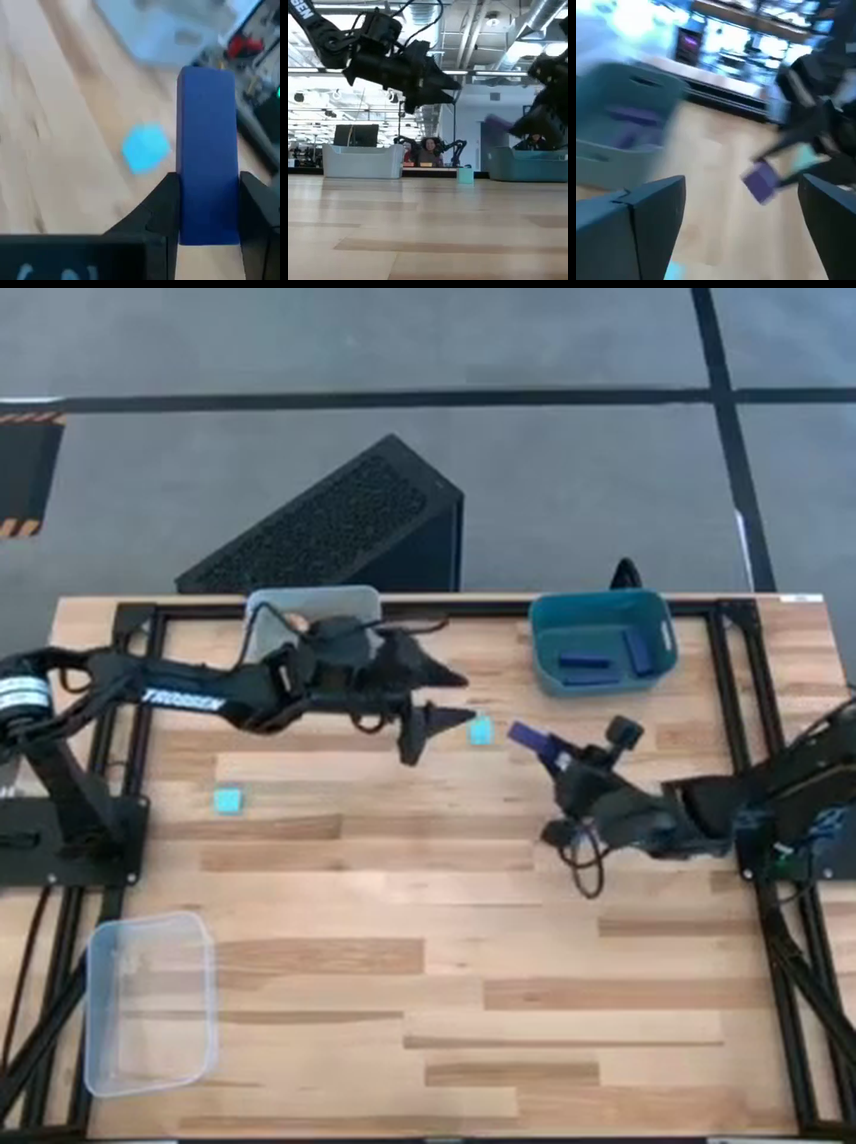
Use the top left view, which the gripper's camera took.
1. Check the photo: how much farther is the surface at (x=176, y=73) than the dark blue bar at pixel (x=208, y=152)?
By about 31.3 cm.
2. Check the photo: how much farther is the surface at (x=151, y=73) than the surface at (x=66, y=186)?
By about 17.5 cm.
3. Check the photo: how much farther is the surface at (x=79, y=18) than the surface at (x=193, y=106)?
By about 27.0 cm.
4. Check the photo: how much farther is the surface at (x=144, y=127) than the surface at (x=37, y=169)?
By about 3.8 cm.
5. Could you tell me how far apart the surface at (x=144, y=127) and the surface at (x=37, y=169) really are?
It's about 9.2 cm.
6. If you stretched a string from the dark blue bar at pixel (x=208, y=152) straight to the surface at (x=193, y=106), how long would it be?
I'd say 2.0 cm.
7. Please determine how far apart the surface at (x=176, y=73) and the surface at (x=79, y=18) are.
Approximately 16.1 cm.
